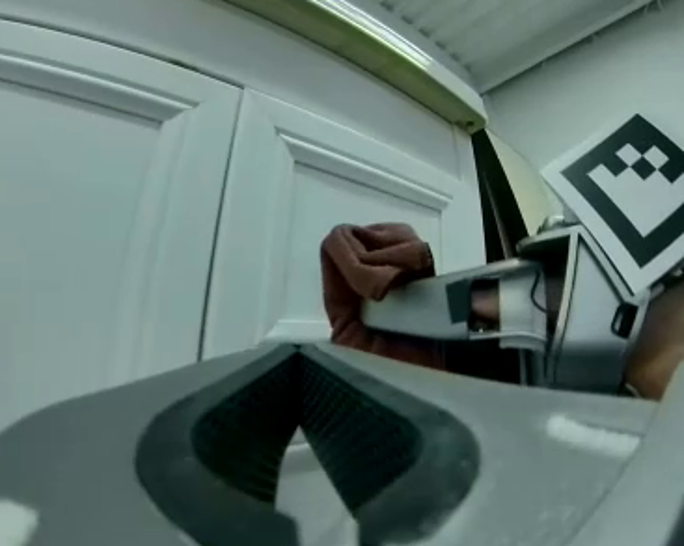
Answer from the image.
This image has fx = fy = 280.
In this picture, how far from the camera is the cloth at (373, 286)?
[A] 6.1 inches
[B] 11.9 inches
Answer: A
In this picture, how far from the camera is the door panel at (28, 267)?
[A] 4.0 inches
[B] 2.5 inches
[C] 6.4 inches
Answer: A
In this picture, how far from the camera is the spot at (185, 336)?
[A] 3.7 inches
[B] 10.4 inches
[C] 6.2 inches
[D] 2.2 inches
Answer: C
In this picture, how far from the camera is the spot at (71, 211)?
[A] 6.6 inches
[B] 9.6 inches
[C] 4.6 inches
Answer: C
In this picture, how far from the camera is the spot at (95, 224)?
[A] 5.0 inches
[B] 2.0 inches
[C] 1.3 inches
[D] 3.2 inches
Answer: A
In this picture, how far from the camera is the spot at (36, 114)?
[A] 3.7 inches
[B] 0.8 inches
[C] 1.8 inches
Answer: A
